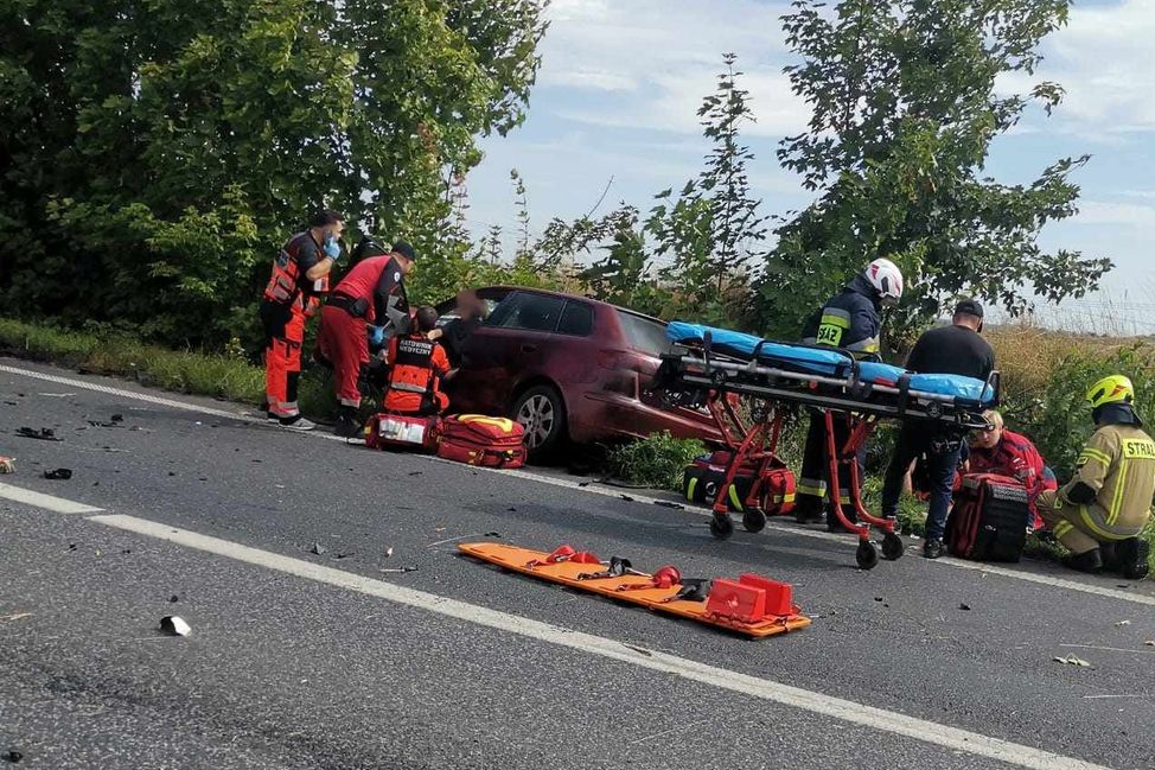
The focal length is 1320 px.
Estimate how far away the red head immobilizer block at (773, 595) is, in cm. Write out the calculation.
Edge pixels: (739, 576), (797, 613)
Real size ≈ 31.6 cm
Size in the image = √((797 - 739)² + (613 - 576)²) = 69 px
Distance from the camera = focal length · real size / size in the image = 1320 · 31.6 / 69 = 604.5 cm
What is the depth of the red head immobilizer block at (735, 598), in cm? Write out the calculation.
Edge pixels: (707, 597), (765, 606)
Real size ≈ 26.4 cm
Size in the image = √((765 - 707)² + (606 - 597)²) = 59 px
Distance from the camera = focal length · real size / size in the image = 1320 · 26.4 / 59 = 590.6 cm
